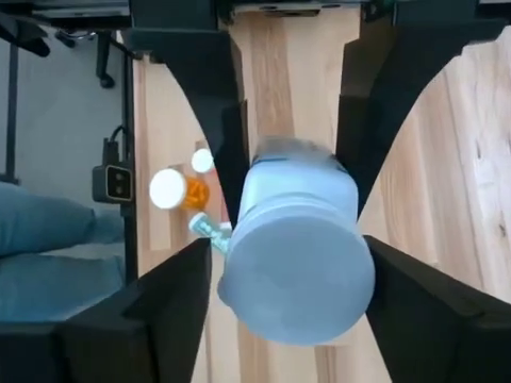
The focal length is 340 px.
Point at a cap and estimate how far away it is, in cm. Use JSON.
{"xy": [167, 184], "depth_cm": 38.1}
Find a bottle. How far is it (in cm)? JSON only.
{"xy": [297, 278], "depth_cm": 8.9}
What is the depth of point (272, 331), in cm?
9.3
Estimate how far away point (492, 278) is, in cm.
31.7
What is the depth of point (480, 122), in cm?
33.5
